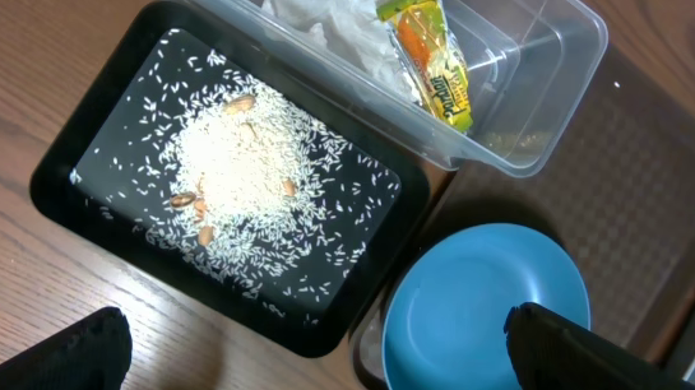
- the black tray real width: 21 centimeters
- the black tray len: 29 centimeters
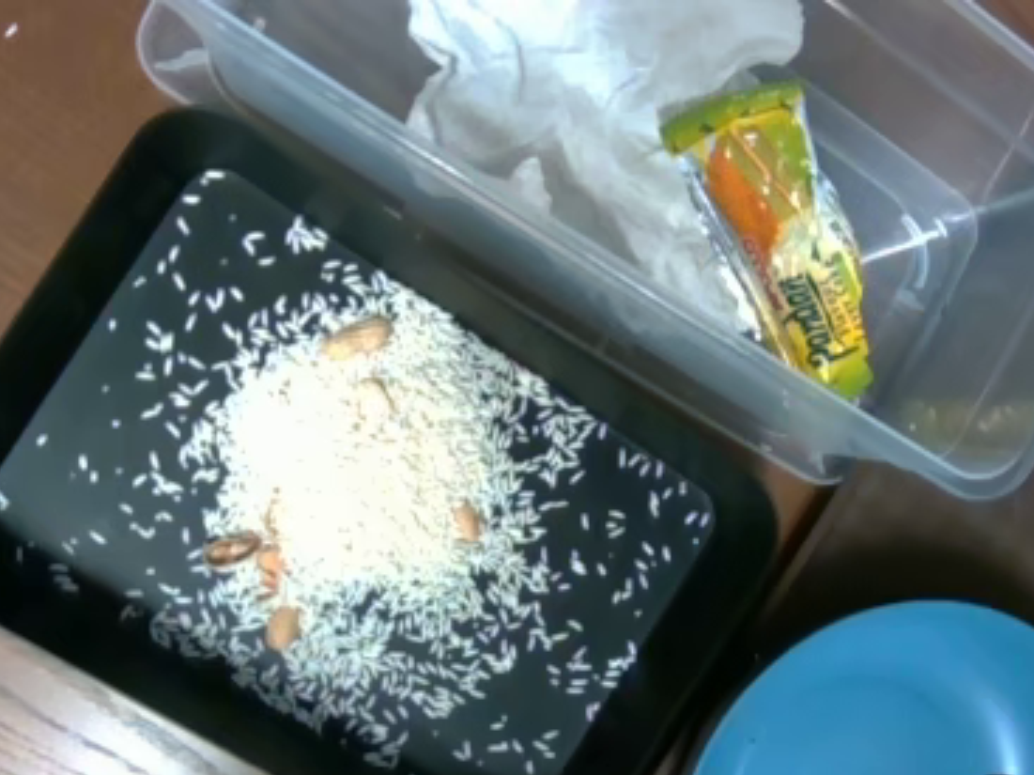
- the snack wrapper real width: 5 centimeters
